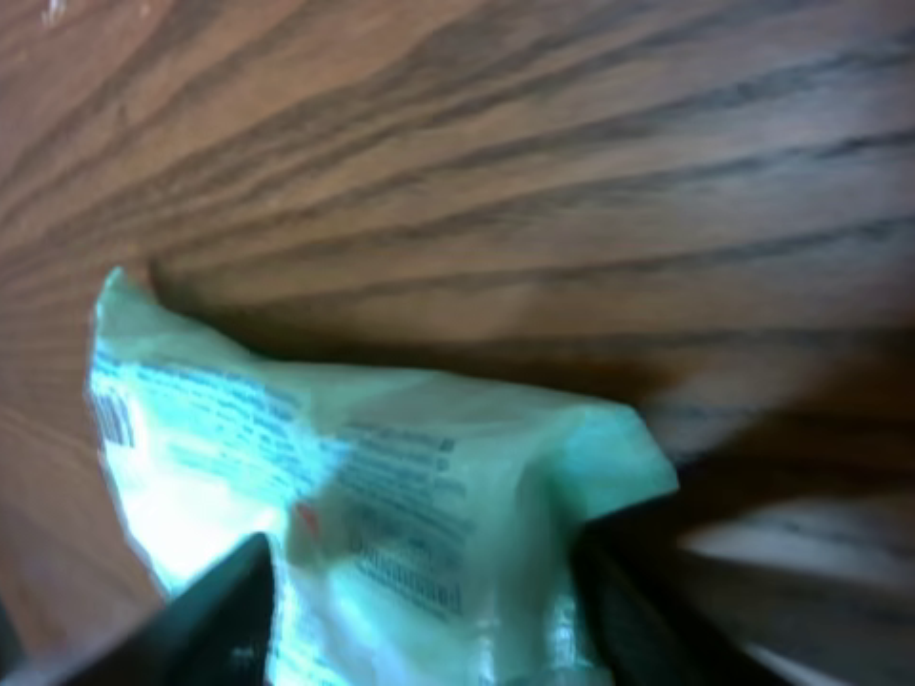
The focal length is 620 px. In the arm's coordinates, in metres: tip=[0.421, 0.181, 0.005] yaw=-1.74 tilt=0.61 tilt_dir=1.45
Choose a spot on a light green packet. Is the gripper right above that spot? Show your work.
Light green packet: pixel (418, 479)
Where the gripper would land: (425, 567)
Error right in the picture ≈ 0.001 m
Error up in the picture ≈ 0.018 m
Picture right, in the arm's axes = (cos(yaw), sin(yaw)) = (cos(-1.74), sin(-1.74)) = (-0.168, -0.986)
Picture up, in the arm's axes = (-sin(yaw), cos(yaw)) = (0.986, -0.168)
Move = error right * picture right + error up * picture up = 0.001 * (-0.168, -0.986) + 0.018 * (0.986, -0.168) = (0.018, -0.004) m
Target = tip + move = (0.421, 0.181) + (0.018, -0.004) = (0.439, 0.177) m
Length of the move = sqrt(0.018^2 + (-0.004)^2) = 0.018 m
Lined up (within 0.02 m)? 0.018 < 0.02, so yes
